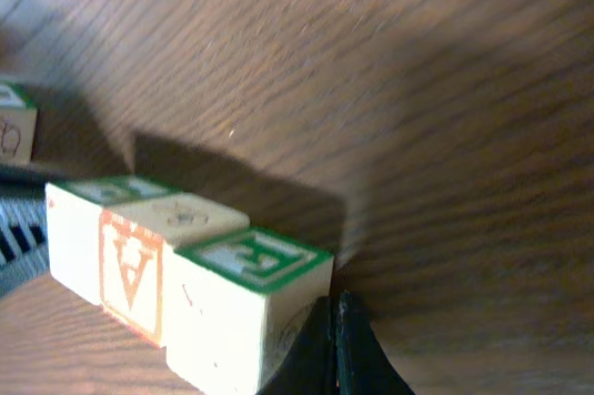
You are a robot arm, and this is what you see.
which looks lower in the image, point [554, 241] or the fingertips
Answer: The fingertips.
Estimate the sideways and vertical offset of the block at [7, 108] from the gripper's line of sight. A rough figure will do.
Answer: Left: 6 in and up: 2 in.
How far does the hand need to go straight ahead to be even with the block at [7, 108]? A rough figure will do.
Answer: 3 in.
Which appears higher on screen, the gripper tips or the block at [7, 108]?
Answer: The block at [7, 108].
